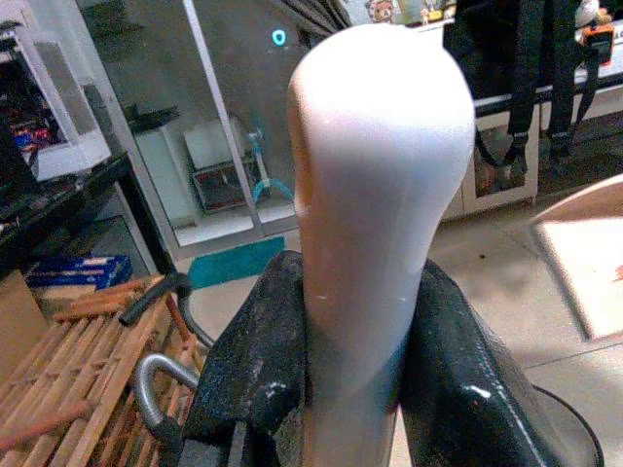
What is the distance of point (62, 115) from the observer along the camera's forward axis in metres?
1.261

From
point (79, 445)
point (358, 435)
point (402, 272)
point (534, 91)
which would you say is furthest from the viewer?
point (534, 91)

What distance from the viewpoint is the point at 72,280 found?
1131mm

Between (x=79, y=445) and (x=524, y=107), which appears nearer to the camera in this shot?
(x=79, y=445)

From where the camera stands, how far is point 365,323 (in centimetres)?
6.5

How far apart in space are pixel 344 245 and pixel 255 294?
0.080ft

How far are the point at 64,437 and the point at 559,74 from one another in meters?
1.125

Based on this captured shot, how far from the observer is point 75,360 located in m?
0.824

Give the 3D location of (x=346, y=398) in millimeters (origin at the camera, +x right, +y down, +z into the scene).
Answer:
(6, 31, 75)

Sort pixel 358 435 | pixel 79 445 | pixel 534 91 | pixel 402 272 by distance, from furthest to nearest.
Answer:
1. pixel 534 91
2. pixel 79 445
3. pixel 358 435
4. pixel 402 272

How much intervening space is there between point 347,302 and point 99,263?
1.324 meters

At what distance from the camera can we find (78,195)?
1224mm

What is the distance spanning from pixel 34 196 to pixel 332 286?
4.096ft

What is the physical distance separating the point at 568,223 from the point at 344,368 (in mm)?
742

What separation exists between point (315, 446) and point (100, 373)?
845 mm

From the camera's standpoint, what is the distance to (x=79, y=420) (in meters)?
0.677

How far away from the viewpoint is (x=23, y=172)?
1.022m

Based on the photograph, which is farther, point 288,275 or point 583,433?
point 583,433

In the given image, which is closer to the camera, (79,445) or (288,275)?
(288,275)

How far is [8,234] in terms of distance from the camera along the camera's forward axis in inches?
36.48

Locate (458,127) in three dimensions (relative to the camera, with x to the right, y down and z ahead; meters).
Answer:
(0.022, -0.016, 0.060)

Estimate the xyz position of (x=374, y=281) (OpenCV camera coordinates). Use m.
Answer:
(0.009, 0.008, 0.061)

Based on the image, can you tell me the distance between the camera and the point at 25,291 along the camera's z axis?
965mm
